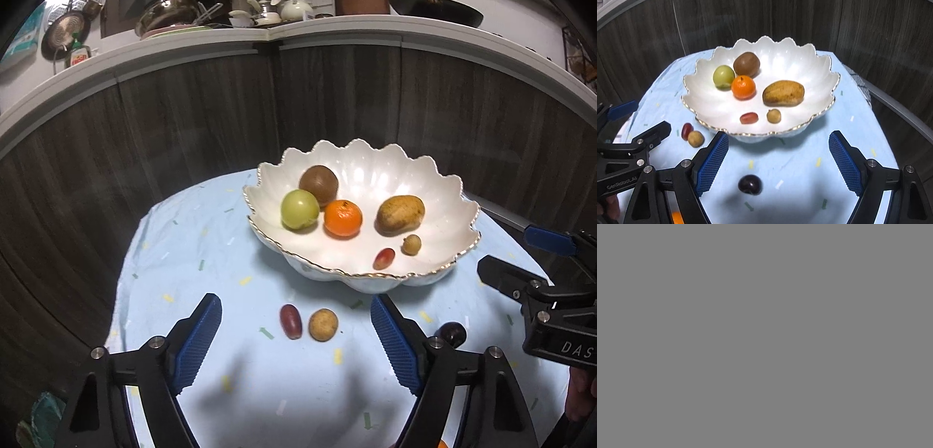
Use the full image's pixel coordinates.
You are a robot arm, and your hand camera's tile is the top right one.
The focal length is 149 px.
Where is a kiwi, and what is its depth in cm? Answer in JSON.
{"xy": [746, 64], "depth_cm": 30.8}
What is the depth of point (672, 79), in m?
0.339
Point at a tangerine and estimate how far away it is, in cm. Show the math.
Location: (743, 87)
Opposite edges: (742, 75), (744, 100)
Size in the image = √((744 - 742)² + (100 - 75)²) = 25 px
Actual size ≈ 4.6 cm
Depth = focal length × actual size / size in the image = 149 × 4.6 / 25 = 27.4 cm
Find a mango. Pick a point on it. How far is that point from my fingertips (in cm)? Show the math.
Where the fingertips would meet: pixel (779, 132), depth ≈ 12.9 cm
Mango: pixel (784, 93), depth ≈ 25.1 cm
Ahead = object depth - fingertip depth = 25.1 - 12.9 = 12.2 cm
Right of the fingertips ≈ 0.8 cm
Down from the fingertips ≈ -3.4 cm
Distance = √(ahead² + right² + down²) = √(12.2² + 0.8² + (-3.4)²) = 12.7 cm
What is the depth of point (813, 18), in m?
0.480
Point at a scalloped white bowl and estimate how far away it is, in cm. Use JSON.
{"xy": [824, 67], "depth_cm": 27.8}
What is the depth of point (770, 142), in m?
0.220
